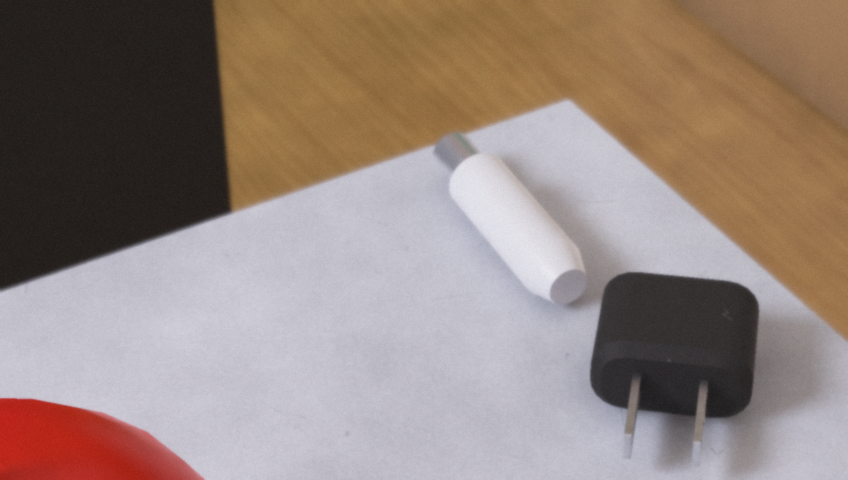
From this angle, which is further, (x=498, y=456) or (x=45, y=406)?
(x=498, y=456)

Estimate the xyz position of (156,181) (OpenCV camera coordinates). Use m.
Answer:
(-0.095, -0.021, 0.756)

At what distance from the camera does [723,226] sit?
64.31 inches

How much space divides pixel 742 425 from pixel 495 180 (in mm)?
79

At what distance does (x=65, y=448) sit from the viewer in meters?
0.299

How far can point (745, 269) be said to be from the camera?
17.59 inches

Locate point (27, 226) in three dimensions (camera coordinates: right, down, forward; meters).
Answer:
(-0.138, -0.005, 0.738)

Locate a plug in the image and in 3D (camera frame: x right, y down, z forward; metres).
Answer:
(511,220), at (0.018, -0.004, 0.441)

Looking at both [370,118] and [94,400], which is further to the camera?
[370,118]

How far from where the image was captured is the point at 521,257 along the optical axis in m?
0.435

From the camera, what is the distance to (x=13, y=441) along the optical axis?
0.299 metres

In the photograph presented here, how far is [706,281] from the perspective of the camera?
0.416 meters

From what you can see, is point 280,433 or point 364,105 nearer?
point 280,433

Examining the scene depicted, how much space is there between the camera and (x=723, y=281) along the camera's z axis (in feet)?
1.364

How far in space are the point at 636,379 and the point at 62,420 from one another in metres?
0.132

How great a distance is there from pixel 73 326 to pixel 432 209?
0.274ft

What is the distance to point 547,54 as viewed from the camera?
1833mm

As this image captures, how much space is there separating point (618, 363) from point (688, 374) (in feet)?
0.044
